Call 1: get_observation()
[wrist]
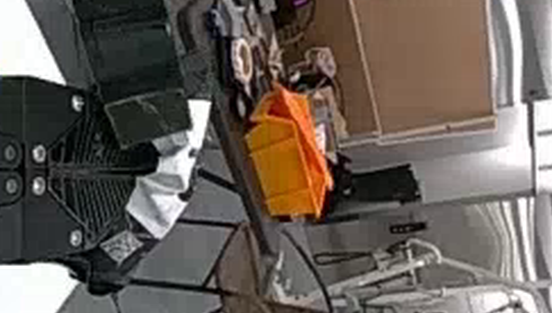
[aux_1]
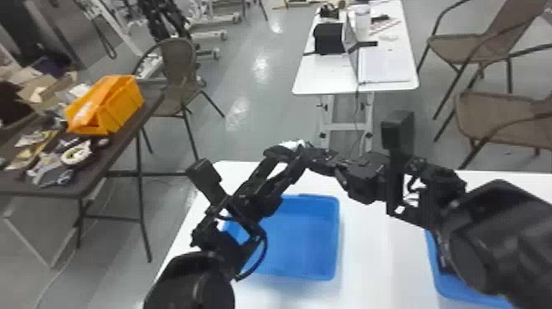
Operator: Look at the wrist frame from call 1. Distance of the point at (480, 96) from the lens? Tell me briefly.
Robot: The point at (480, 96) is at a depth of 11.1 feet.
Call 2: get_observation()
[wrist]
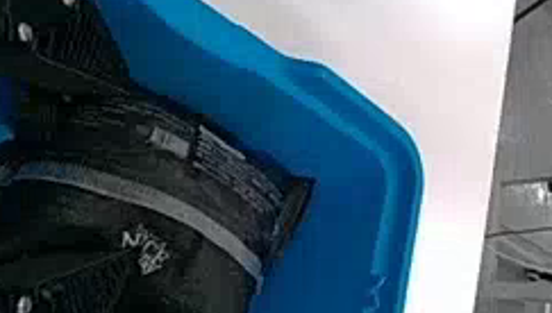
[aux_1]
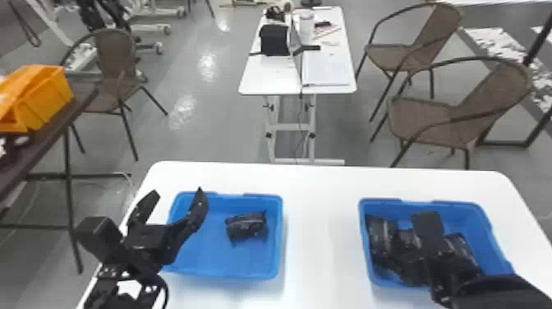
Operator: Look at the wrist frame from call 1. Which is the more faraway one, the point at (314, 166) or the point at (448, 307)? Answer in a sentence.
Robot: Of the point at (314, 166) and the point at (448, 307), the one sitting further away is the point at (448, 307).
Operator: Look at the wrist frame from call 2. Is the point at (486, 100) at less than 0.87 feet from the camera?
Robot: no
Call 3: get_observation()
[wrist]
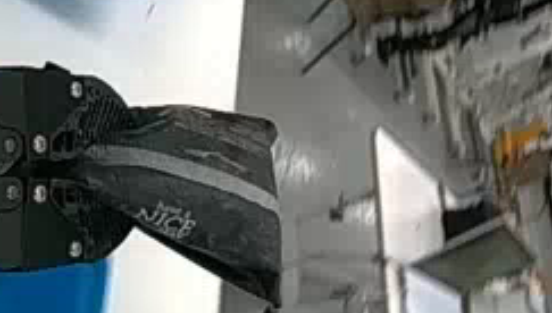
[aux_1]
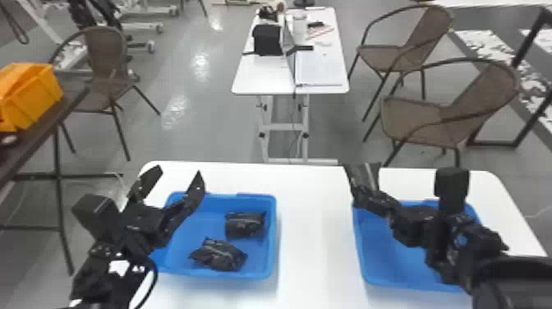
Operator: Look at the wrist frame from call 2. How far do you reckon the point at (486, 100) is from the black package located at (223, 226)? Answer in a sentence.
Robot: The black package located at (223, 226) lies at a distance from the point at (486, 100) of about 1.0 feet.
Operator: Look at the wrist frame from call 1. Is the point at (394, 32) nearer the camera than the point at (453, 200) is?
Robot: yes
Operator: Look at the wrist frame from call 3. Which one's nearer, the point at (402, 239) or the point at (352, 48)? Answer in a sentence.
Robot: Depth-wise, of the point at (402, 239) and the point at (352, 48), the nearer is the point at (402, 239).
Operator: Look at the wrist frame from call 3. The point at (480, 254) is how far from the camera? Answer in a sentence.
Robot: Measured from the camera, the point at (480, 254) is 3.5 feet away.
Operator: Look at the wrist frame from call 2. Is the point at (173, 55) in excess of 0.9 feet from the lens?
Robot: no
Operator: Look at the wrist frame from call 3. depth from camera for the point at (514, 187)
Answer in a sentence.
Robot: Measured from the camera, the point at (514, 187) is 13.7 feet away.
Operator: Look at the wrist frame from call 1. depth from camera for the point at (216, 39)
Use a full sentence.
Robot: The camera's distance to the point at (216, 39) comes out to 4.3 feet.
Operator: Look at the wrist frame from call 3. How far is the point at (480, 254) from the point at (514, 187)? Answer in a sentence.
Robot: The distance separating the point at (480, 254) and the point at (514, 187) is roughly 11.5 feet.
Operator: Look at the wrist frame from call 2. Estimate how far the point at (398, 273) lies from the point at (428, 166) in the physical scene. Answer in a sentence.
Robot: Measured in 3D, the distance from the point at (428, 166) to the point at (398, 273) is 0.5 feet.
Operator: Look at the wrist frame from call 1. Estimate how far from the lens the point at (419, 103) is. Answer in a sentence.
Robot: The distance between the lens and the point at (419, 103) is 11.4 feet.
